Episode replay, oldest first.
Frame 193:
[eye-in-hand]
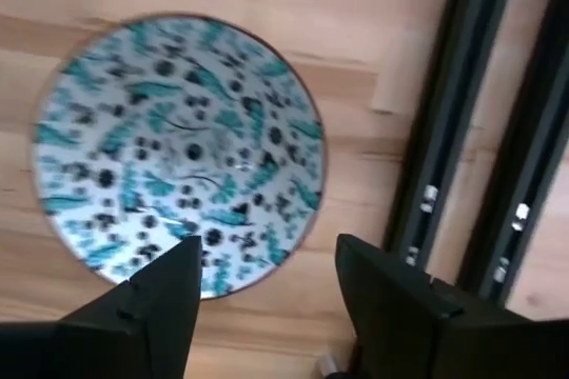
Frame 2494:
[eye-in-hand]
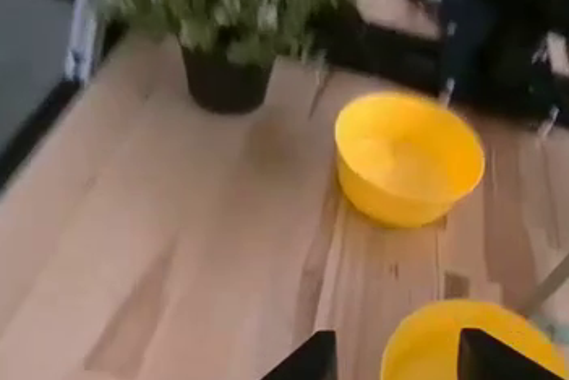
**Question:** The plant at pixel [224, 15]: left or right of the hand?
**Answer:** Left

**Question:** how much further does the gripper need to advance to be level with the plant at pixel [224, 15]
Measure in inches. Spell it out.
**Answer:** Ten inches

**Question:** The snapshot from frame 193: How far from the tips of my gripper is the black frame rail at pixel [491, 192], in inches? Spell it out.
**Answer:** Seven inches

